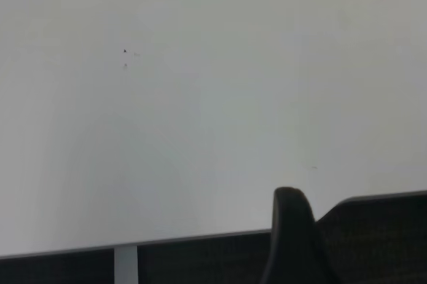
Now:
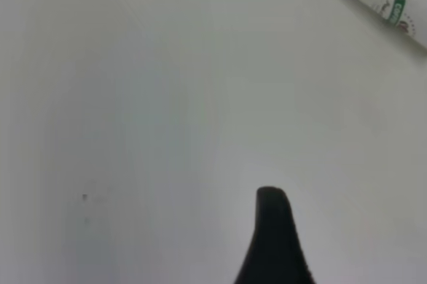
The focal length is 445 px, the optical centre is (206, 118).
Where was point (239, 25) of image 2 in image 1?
out of view
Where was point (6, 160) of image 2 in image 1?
[68, 27]
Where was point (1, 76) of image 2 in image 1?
out of view
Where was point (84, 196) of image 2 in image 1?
[124, 54]
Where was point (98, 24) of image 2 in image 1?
out of view
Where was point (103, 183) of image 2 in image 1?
[139, 48]
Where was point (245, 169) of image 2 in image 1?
[247, 47]
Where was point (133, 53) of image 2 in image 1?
out of view
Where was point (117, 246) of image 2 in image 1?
[146, 88]
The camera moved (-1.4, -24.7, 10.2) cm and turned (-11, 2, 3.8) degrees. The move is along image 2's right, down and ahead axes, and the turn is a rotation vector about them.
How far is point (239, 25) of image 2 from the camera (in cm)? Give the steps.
Match in image 1: out of view, so can't triangulate
Depth by eye ≈ 47.4 cm
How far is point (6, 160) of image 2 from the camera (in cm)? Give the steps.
Match in image 1: (68, 27)
Lens distortion: small
With the camera's turn undone = (68, 27) rotated by (11, -2, -3.8) degrees = (33, -58)
Shift in y = -58 − 160 = -218 px
Pixels from centre = -58 − 118 = -176 px
Depth = (focal length × move down − pixels from centre × move ahead) ÷ shift = (445 × (-24.7) − (-176) × 10.2) ÷ (-218) = (-10991.5 − (-1795.2)) ÷ (-218) = -9196.3 ÷ (-218) = 42.2 cm
